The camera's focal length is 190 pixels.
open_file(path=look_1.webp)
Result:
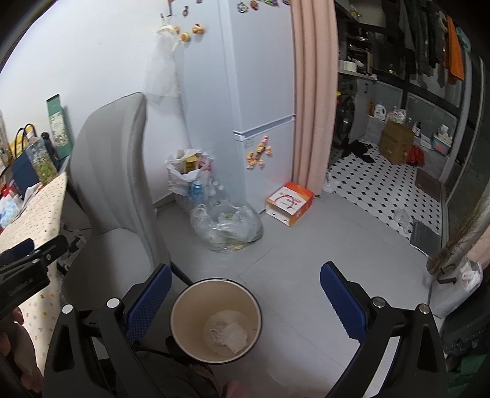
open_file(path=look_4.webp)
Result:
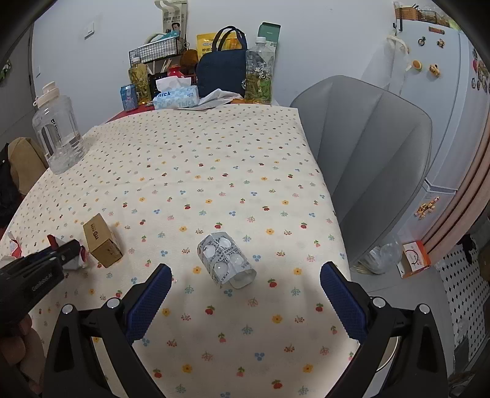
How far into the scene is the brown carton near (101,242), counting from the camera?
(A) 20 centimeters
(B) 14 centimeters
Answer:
B
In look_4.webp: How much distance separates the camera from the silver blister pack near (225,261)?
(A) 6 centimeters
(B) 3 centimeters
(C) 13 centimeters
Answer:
C
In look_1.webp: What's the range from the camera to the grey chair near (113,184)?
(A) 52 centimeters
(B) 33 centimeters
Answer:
A
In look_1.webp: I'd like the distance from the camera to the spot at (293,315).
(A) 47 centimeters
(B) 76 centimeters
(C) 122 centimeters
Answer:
B
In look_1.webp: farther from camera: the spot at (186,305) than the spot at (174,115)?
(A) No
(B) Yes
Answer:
A
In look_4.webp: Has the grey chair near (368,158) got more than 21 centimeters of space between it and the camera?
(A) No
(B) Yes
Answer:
B
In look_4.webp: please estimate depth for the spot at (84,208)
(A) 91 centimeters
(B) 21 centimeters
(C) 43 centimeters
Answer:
B
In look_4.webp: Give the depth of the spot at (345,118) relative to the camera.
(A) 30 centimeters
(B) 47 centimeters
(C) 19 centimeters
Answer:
B
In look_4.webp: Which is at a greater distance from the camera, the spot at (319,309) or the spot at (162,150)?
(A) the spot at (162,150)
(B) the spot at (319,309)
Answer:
A
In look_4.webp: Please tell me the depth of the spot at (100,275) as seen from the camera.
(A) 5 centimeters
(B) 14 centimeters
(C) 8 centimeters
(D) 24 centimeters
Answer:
B
